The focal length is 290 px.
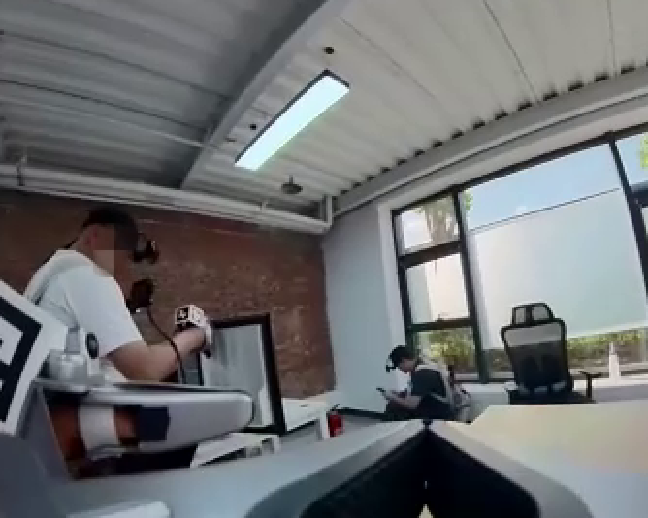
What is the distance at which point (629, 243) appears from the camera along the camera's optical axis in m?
1.515

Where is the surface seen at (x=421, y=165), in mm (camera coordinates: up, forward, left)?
(989, 2863, -965)

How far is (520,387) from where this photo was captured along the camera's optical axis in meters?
1.620

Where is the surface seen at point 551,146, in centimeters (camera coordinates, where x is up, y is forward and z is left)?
(109.7, 201.6, -195.7)

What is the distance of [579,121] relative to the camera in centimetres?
169.1

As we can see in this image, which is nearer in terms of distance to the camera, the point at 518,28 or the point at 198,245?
the point at 518,28

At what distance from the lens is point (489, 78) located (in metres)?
1.792

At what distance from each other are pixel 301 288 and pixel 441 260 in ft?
5.997

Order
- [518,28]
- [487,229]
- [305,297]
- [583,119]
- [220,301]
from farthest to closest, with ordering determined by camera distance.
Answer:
[305,297]
[220,301]
[487,229]
[583,119]
[518,28]

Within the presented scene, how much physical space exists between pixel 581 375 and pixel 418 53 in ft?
9.267

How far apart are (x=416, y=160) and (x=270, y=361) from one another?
8.523ft

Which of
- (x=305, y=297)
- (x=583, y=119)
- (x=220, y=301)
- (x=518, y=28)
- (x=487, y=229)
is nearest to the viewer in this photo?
(x=518, y=28)

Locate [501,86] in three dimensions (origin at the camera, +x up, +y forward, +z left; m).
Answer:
(1.420, 1.840, -1.277)

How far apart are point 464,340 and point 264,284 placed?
239.1 cm

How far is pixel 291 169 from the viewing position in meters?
3.243

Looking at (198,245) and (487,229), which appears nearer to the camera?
(487,229)

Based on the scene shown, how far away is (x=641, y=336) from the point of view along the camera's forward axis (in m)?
1.365

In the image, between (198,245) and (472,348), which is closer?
(472,348)

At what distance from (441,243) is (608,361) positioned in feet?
6.923

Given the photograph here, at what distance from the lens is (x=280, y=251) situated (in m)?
3.863

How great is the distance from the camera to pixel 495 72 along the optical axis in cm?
172.8

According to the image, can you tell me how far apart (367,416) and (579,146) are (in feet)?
12.511

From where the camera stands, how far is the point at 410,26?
1493mm
